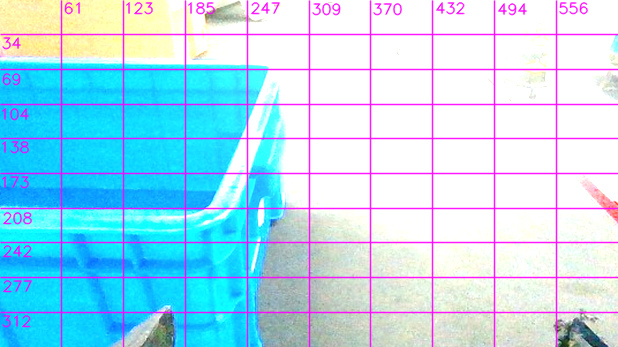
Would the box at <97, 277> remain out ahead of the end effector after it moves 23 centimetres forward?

no

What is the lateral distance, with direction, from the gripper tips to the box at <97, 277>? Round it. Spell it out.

thirteen centimetres left

